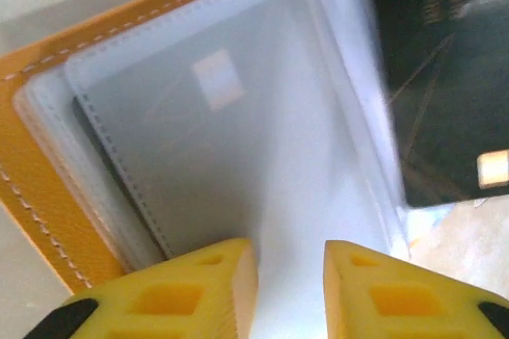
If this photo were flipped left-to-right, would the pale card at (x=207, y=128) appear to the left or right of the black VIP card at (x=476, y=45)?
right
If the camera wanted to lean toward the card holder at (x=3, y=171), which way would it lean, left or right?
left
